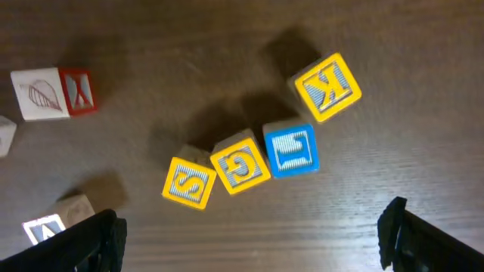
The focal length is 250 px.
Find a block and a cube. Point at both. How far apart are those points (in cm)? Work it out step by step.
Block: at (53, 89), depth: about 15.0 cm
Cube: at (291, 146), depth: about 15.3 cm
Offset across the image: about 15.2 cm
Depth offset = 15.3 - 15.0 = 0.3 cm
Straight-line distance = sqrt(offset across the image^2 + depth offset^2) = sqrt(15.2^2 + 0.3^2) = 15.2 cm
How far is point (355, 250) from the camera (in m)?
0.203
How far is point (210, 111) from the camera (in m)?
0.180
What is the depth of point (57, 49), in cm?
17.4
